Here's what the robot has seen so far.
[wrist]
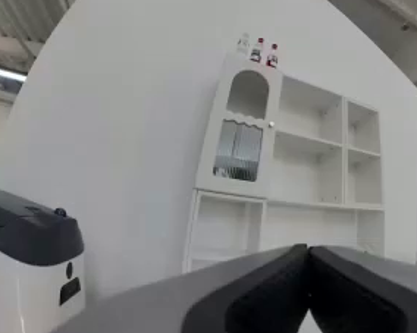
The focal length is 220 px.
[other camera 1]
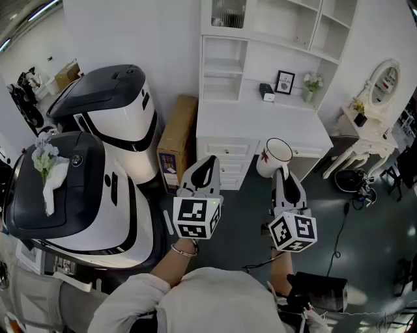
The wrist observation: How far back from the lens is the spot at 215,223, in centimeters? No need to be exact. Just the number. 114
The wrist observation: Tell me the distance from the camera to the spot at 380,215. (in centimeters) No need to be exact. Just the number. 97
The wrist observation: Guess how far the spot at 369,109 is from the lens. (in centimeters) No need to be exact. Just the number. 107
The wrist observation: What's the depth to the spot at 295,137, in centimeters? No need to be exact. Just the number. 102
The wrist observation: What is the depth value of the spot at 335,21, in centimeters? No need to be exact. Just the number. 155
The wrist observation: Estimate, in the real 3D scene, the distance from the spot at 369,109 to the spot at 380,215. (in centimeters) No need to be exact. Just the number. 67
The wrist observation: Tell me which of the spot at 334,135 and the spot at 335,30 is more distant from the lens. spot at 335,30
